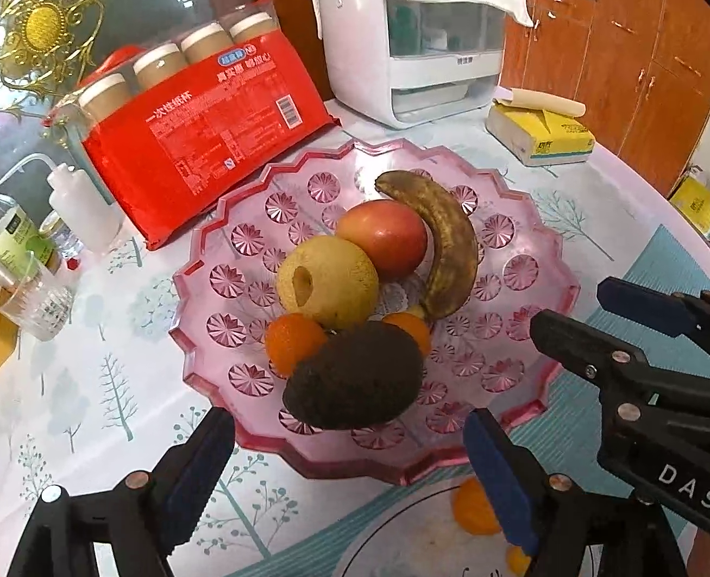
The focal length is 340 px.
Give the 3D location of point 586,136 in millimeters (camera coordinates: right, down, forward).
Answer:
(319, -220, 347)

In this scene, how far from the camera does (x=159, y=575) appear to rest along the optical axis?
37 mm

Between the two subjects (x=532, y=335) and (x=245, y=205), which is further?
(x=245, y=205)

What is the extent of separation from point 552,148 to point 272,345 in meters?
0.41

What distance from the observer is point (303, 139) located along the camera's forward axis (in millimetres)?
423

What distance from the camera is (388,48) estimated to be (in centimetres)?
31.1

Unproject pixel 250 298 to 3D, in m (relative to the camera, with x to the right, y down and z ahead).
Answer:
(-0.079, 0.006, 0.244)

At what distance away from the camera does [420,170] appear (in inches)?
11.17

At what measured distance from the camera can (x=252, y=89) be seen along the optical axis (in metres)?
0.32

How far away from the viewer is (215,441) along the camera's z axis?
9.2cm

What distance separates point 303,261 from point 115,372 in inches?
8.33

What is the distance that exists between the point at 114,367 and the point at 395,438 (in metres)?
0.26

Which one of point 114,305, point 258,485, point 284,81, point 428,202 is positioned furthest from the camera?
point 284,81

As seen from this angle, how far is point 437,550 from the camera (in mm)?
159

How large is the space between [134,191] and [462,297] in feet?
1.04

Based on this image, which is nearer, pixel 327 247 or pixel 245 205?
pixel 327 247

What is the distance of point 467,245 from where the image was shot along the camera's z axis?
9.31 inches

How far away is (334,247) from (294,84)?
0.882ft

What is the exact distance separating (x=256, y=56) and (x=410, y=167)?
0.23 metres

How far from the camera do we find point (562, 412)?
204 mm

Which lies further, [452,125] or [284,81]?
[452,125]

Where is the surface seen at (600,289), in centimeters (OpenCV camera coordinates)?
(13.2, -0.3, 14.4)

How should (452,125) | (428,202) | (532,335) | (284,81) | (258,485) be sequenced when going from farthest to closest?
(452,125) > (284,81) > (428,202) > (258,485) > (532,335)
